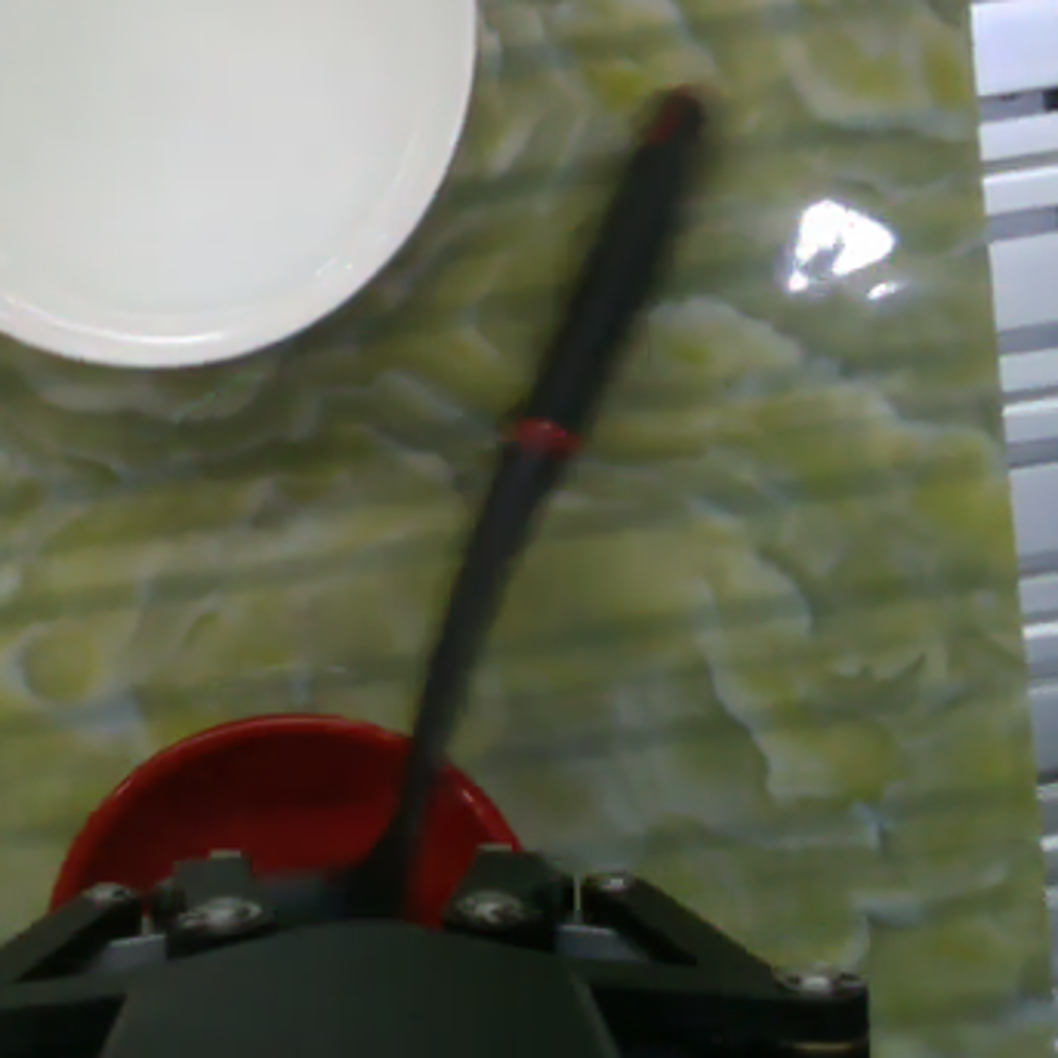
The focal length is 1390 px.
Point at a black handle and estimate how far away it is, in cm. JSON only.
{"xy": [640, 223], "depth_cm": 46.9}
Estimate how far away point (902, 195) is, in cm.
47.5
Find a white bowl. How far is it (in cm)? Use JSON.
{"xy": [140, 128], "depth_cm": 44.5}
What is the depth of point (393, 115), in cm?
42.5
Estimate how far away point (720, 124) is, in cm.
47.1
